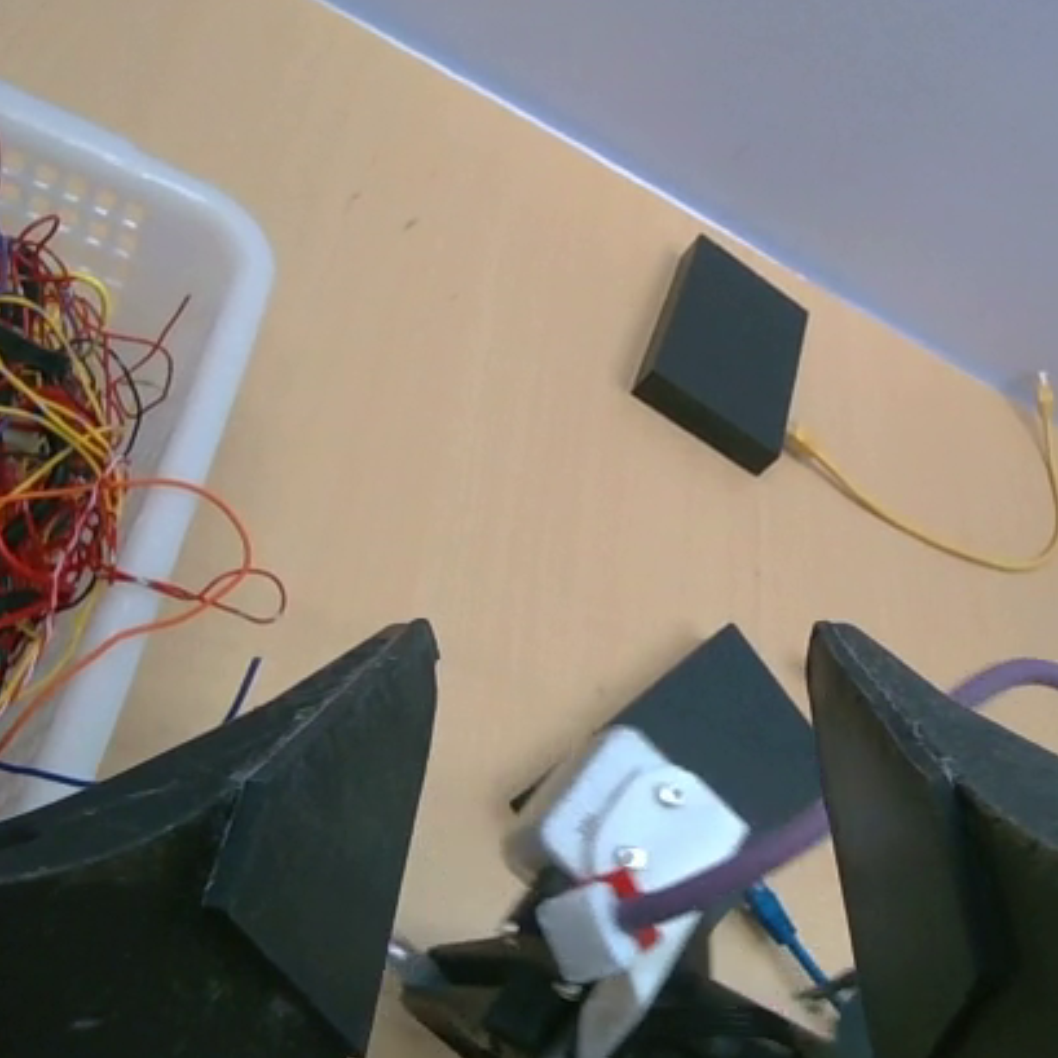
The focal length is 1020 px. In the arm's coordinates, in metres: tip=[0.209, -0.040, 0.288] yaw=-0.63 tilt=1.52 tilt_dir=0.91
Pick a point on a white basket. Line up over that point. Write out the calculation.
White basket: pixel (146, 228)
Going straight down, the gripper lands at: (207, 988)
Gap right in the image ≈ -0.101 m
Gap up in the image ≈ 0.238 m
Image right, in the arm's axes = (cos(yaw), sin(yaw)) = (cos(-0.63), sin(-0.63)) = (0.808, -0.589)
Image up, in the arm's axes = (-sin(yaw), cos(yaw)) = (0.589, 0.808)
Move = gap right × image right + gap up × image up = -0.101 × (0.808, -0.589) + 0.238 × (0.589, 0.808) = (0.059, 0.252) m
Goal = tip + move = (0.209, -0.040) + (0.059, 0.252) = (0.268, 0.212) m
Length of the move = √(0.059² + 0.252²) = 0.259 m
Lined up already (within 0.02 m)? 0.259 ≥ 0.02, so no
